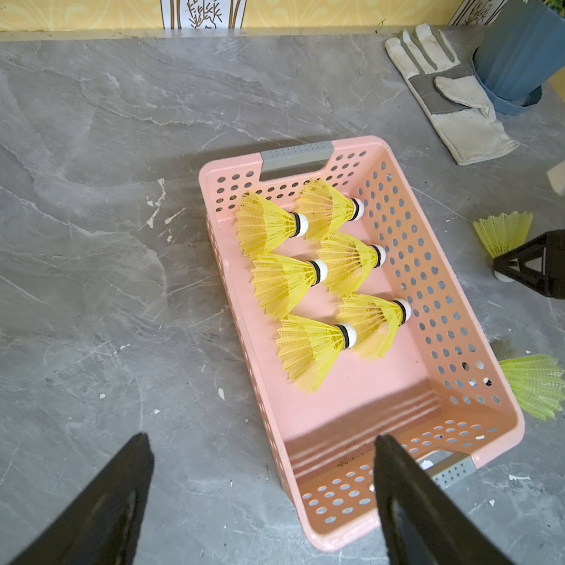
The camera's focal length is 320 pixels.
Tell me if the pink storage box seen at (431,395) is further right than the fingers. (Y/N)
Y

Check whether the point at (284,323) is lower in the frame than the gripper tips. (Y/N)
N

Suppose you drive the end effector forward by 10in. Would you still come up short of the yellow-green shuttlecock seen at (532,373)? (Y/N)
N

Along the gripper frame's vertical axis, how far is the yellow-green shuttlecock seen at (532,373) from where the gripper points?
6.4in down

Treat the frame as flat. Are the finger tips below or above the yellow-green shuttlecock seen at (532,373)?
below

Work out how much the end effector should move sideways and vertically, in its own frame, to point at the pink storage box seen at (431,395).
7.5in right / 7.0in down

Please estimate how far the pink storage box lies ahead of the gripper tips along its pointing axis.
7.4in

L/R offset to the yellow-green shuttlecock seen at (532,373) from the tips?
12.0in right

